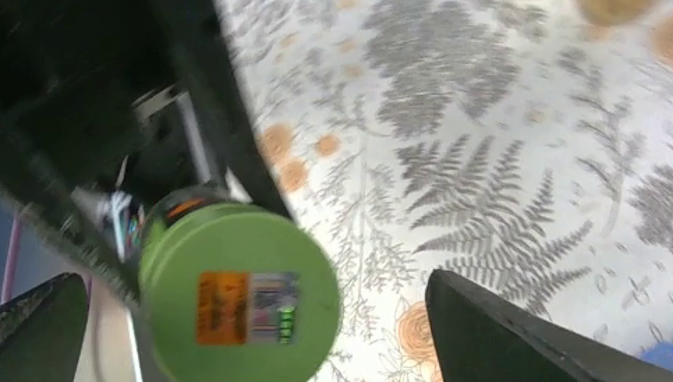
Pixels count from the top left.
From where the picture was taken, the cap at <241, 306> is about 5.8 inches away.
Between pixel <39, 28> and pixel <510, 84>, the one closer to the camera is pixel <39, 28>.
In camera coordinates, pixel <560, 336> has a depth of 4.0 inches.
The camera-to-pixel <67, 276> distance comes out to 5.2 inches.
